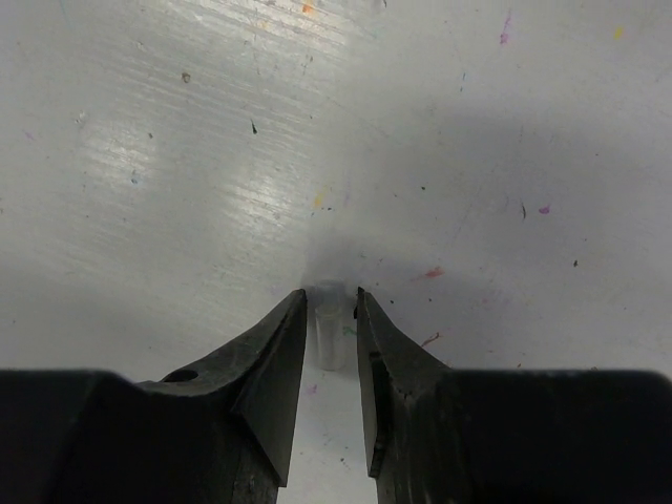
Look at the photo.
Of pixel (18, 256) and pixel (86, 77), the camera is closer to pixel (86, 77).
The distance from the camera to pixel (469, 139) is 13.0 cm.
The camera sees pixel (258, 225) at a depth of 14.5 cm.
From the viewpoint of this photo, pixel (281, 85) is 12.9 cm away.
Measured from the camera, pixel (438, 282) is 14.7 cm away.
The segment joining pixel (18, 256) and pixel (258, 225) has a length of 9.6 cm.
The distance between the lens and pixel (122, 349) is 16.7 cm.
